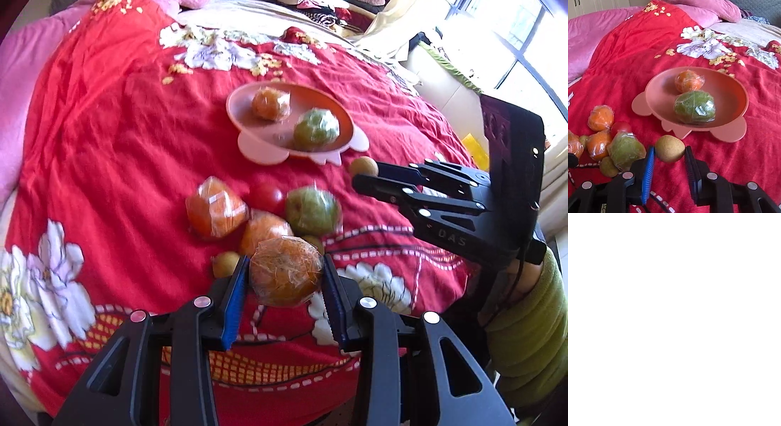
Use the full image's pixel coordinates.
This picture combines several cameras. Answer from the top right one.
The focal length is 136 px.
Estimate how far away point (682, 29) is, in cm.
43.1
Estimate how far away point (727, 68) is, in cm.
25.2
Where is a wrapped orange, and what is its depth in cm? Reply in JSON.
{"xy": [688, 81], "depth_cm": 20.4}
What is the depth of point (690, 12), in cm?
47.8
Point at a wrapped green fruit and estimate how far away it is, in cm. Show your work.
Pixel: (694, 107)
Opposite edges: (674, 107), (714, 107)
Apparent size = 714 − 674 = 40 px
Physical size ≈ 4.9 cm
Depth = focal length × physical size / apparent size = 136 × 4.9 / 40 = 16.7 cm
